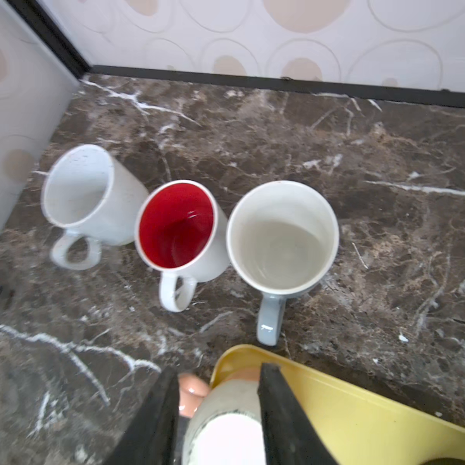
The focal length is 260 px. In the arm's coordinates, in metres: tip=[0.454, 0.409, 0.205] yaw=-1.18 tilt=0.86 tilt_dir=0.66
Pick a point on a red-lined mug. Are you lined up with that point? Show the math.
Red-lined mug: at (182, 220)
Where the gripper would land if lowered straight down: (272, 349)
Gap right in the image ≈ -0.091 m
Gap up in the image ≈ 0.131 m
Image right, in the arm's axes = (cos(yaw), sin(yaw)) = (cos(-1.18), sin(-1.18)) = (0.381, -0.925)
Image up, in the arm's axes = (-sin(yaw), cos(yaw)) = (0.925, 0.381)
Move = gap right · image right + gap up · image up = -0.091 · (0.381, -0.925) + 0.131 · (0.925, 0.381) = (0.087, 0.134) m
Goal = tip + move = (0.454, 0.409) + (0.087, 0.134) = (0.541, 0.543) m
Distance to move = √(0.087² + 0.134²) = 0.160 m
Lined up (within 0.02 m)? 0.160 ≥ 0.02, so no
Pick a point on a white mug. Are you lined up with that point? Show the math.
White mug: at (86, 199)
Where the gripper would land if lowered straight down: (272, 349)
Gap right in the image ≈ -0.217 m
Gap up in the image ≈ 0.165 m
Image right, in the arm's axes = (cos(yaw), sin(yaw)) = (cos(-1.18), sin(-1.18)) = (0.381, -0.925)
Image up, in the arm's axes = (-sin(yaw), cos(yaw)) = (0.925, 0.381)
Move = gap right · image right + gap up · image up = -0.217 · (0.381, -0.925) + 0.165 · (0.925, 0.381) = (0.070, 0.264) m
Goal = tip + move = (0.454, 0.409) + (0.070, 0.264) = (0.524, 0.673) m
Distance to move = √(0.070² + 0.264²) = 0.273 m
Lined up (within 0.02 m)? 0.273 ≥ 0.02, so no
